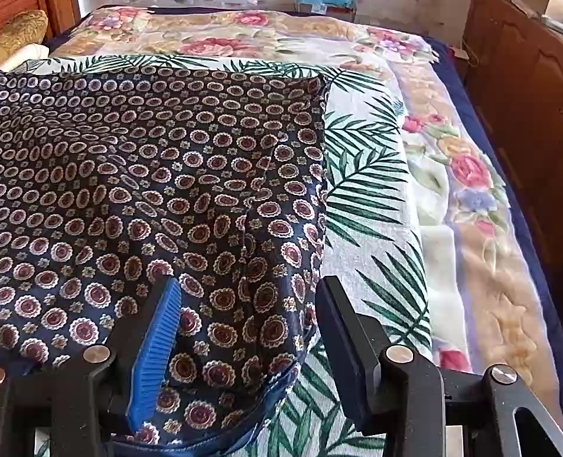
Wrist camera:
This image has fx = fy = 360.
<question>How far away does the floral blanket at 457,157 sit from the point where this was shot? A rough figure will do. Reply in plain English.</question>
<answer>The camera sees the floral blanket at 457,157 at a depth of 81 cm.</answer>
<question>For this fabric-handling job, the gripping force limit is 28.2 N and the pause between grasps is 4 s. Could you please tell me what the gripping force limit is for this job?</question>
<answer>28.2 N</answer>
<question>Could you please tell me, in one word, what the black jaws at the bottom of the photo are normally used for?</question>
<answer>Gripping</answer>
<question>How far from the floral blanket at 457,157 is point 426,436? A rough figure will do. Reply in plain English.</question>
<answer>Going straight from point 426,436 to the floral blanket at 457,157 covers 87 cm.</answer>
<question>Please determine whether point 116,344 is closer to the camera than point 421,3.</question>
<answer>Yes</answer>
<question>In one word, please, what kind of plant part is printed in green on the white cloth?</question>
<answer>Leaves</answer>
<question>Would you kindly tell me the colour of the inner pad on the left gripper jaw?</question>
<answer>The inner pad on the left gripper jaw is blue.</answer>
